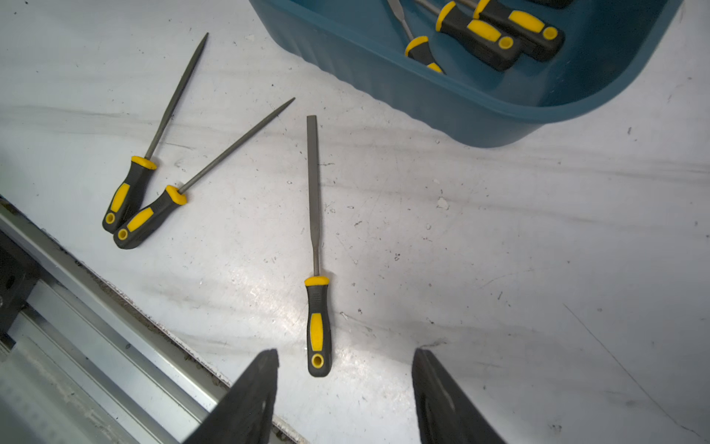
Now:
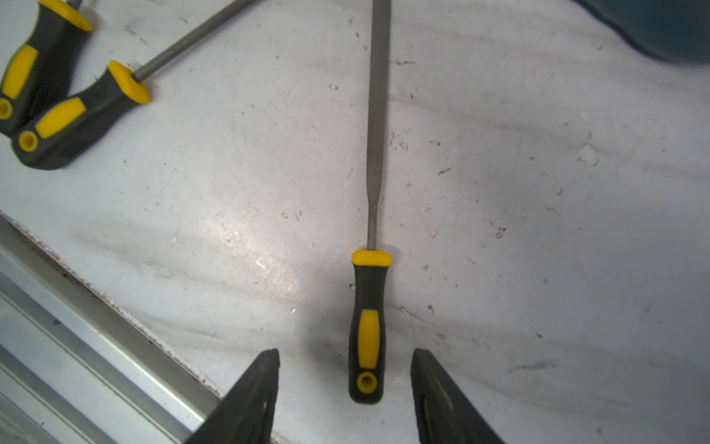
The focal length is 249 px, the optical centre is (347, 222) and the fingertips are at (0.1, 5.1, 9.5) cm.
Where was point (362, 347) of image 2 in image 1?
[313, 337]
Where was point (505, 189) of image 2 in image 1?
[396, 230]
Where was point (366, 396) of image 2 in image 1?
[318, 370]
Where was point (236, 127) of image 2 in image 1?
[235, 211]
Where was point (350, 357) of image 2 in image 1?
[307, 345]
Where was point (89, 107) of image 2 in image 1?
[155, 211]
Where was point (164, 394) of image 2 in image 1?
[194, 389]
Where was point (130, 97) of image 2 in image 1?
[176, 202]
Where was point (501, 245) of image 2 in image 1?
[398, 265]
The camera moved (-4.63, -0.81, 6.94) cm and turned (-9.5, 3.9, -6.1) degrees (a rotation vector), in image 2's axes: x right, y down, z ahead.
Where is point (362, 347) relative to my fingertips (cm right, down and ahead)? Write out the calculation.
Same point in image 1: (313, 337)
Lens distortion: small
With the camera's turn undone = (313, 337) rotated by (9.5, -3.9, 6.1) degrees = (289, 286)
Shift in x = 289 - 362 = -73 px
Pixels from centre = 289 - 347 = -58 px
Depth = (focal length * move right - pixels from centre * move ahead) / shift = (249 * (-4.63) - (-58) * 6.94) / (-73) = (-1152.87 - (-402.52)) / (-73) = -750.35 / (-73) = 10.3 cm
Right of the camera ≈ 0.6 cm
Down from the camera ≈ 4.8 cm
From the fingertips = (right, down, depth) - fingertips = (0.6, 4.8, 10.3) - (0.1, 5.1, 9.5) = (0.5, -0.3, 0.8) cm
Between the fingers? maybe
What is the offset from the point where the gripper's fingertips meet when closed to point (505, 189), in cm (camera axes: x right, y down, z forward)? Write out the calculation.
Same point in image 1: (396, 230)
Lens distortion: small
With the camera's turn undone = (396, 230) rotated by (9.5, -3.9, 6.1) degrees = (380, 193)
Shift in x = 380 - 505 = -125 px
Pixels from centre = 380 - 347 = 33 px
Depth = (focal length * move right - pixels from centre * move ahead) / shift = (249 * (-4.63) - 33 * 6.94) / (-125) = (-1152.87 - 229.02) / (-125) = -1381.89 / (-125) = 11.1 cm
Right of the camera ≈ 7.1 cm
Down from the camera ≈ -1.3 cm
From the fingertips = (right, down, depth) - fingertips = (7.1, -1.3, 11.1) - (0.1, 5.1, 9.5) = (7.0, -6.4, 1.6) cm
Between the fingers? no
